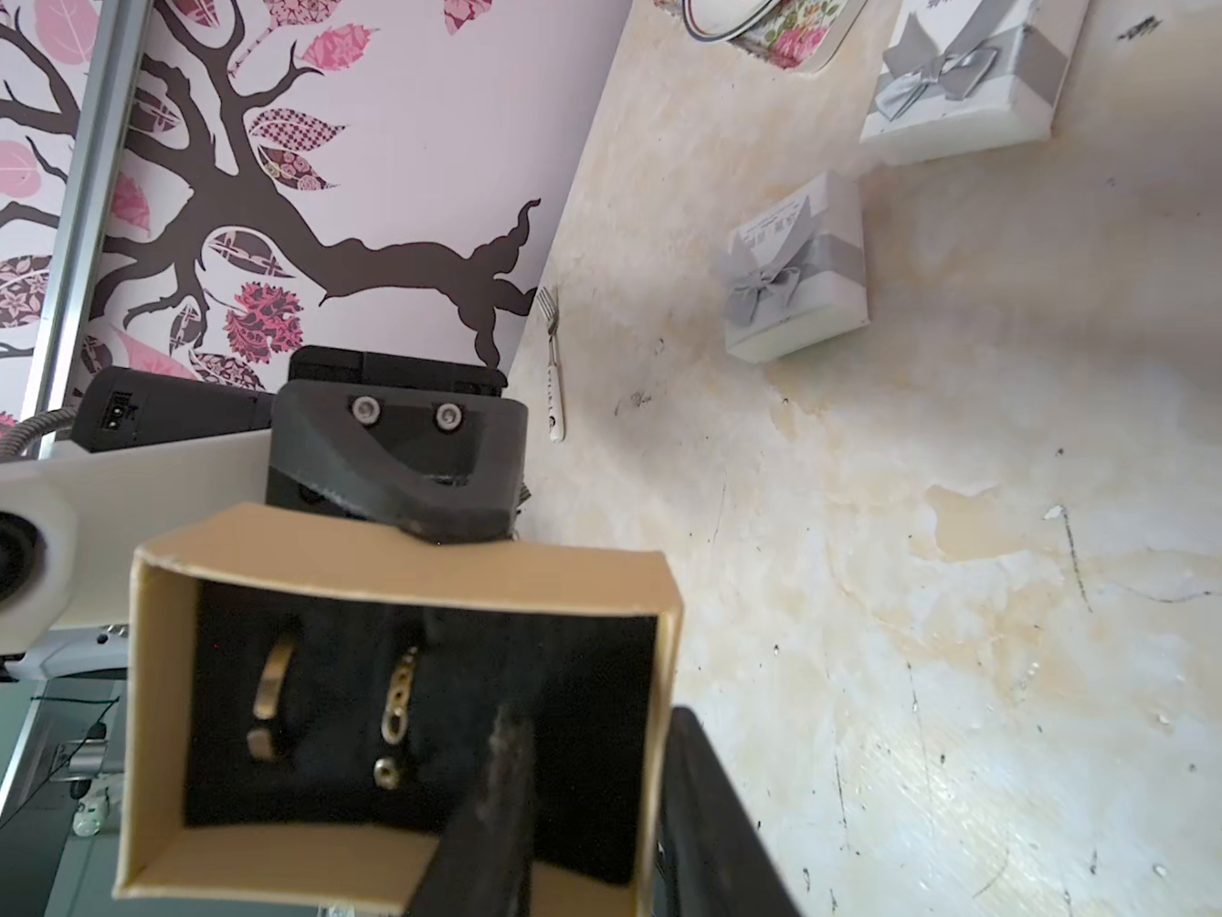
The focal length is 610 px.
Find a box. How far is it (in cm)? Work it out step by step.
Pixel: (976, 63)
Endpoints: (899, 18), (1068, 68)
Size in pixels = sqrt((1068 - 899)^2 + (68 - 18)^2) = 176 px
Real size ≈ 7.8 cm
Distance = focal length * real size / size in pixels = 610 * 7.8 / 176 = 27.0 cm
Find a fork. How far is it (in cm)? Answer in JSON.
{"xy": [543, 295], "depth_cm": 70.4}
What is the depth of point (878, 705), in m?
0.267
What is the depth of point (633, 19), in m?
0.672
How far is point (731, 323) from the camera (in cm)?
35.3
